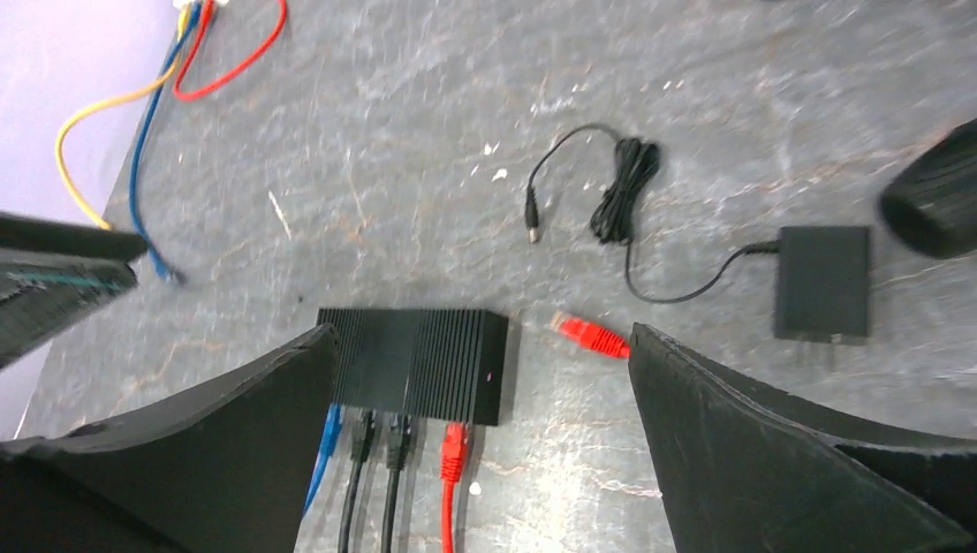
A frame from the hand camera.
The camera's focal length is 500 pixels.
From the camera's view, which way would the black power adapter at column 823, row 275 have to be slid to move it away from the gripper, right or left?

Right

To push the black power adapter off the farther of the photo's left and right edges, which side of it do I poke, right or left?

Right

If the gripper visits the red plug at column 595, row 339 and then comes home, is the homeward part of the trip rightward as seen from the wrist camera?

No

